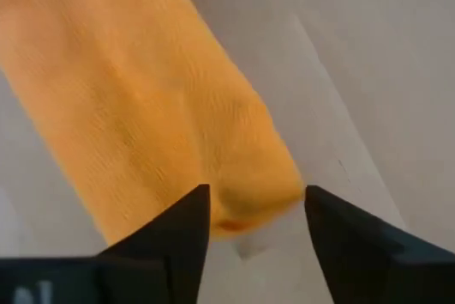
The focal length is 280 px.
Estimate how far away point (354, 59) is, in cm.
16.8
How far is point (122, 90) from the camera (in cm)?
14.4
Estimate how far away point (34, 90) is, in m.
0.152
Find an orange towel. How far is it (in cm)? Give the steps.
Pixel: (141, 102)
Endpoints: (50, 148), (218, 44)
Size in the image = sqrt((218 - 50)^2 + (148 - 44)^2) = 198 px
Actual size: about 10.9 cm
Depth = focal length * actual size / size in the image = 280 * 10.9 / 198 = 15.4 cm
